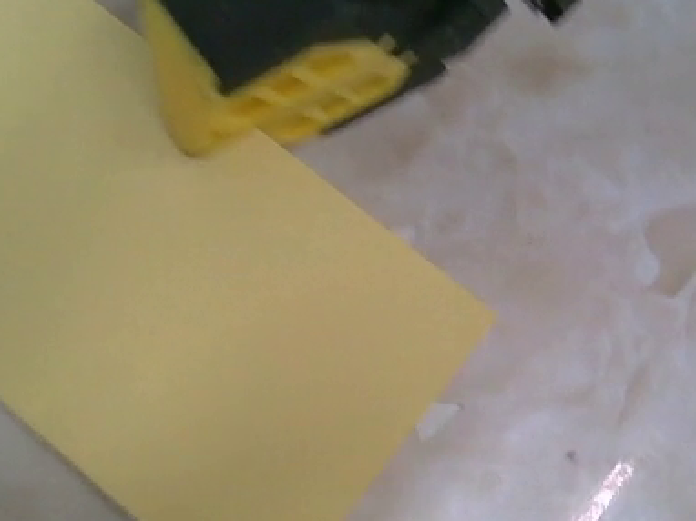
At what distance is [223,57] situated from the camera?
16.2 cm

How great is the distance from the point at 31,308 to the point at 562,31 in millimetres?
202

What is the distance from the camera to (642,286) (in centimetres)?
23.3

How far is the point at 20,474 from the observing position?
0.610ft

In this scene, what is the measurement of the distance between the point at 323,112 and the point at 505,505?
0.121 metres

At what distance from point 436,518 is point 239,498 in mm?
56

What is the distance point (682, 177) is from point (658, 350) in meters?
0.066

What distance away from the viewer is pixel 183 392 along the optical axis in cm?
19.0

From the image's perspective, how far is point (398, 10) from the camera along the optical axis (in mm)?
156

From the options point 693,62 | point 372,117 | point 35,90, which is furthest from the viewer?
point 693,62

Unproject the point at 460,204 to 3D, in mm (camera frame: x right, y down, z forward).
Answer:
(37, -18, 234)

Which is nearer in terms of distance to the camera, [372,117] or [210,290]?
[210,290]

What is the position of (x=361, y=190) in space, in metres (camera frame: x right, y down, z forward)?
(0.005, -0.022, 0.231)

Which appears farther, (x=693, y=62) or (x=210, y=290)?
(x=693, y=62)

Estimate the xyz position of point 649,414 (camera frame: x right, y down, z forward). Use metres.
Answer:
(0.095, 0.048, 0.217)

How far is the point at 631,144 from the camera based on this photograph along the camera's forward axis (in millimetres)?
253

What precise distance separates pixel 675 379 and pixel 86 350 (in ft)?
0.584

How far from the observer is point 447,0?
0.165 metres

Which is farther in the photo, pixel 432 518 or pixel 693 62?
pixel 693 62

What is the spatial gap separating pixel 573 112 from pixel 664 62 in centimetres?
4.7

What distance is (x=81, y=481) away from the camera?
18.7 cm

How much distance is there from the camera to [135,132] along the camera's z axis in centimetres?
21.3

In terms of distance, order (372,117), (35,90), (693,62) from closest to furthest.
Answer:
(35,90), (372,117), (693,62)
